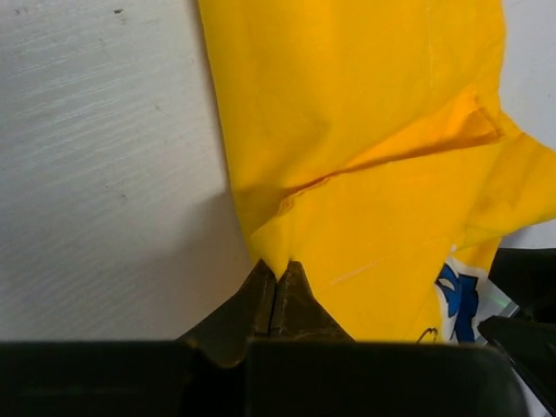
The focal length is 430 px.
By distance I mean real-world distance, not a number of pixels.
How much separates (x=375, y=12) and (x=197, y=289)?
121 mm

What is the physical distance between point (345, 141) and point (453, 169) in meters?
0.067

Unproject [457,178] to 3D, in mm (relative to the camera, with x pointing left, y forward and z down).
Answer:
(-85, 199, -14)

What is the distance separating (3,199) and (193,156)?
0.183 ft

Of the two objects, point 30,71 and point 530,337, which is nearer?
point 30,71

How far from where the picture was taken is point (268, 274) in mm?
123

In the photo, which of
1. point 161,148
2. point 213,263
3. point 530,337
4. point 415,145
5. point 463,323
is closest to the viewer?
point 161,148

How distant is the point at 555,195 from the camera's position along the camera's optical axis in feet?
0.790

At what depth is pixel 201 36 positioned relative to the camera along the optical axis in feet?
0.443

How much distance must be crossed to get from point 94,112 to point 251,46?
50 mm

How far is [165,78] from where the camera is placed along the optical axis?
13.2 centimetres

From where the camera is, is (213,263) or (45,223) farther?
(213,263)

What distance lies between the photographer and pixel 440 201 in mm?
196

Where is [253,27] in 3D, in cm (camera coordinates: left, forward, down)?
(0.7, 13.1, -5.4)

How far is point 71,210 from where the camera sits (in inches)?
5.04

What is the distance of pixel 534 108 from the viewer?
301 millimetres

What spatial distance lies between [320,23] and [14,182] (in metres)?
0.100

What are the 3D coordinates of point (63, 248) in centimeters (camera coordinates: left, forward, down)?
(6.4, 13.0, 1.2)

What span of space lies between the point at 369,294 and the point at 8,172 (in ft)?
0.454

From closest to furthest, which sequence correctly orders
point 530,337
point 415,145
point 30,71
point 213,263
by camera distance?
point 30,71
point 213,263
point 415,145
point 530,337

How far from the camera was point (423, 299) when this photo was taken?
0.689 feet

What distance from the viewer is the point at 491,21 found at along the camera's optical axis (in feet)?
0.704
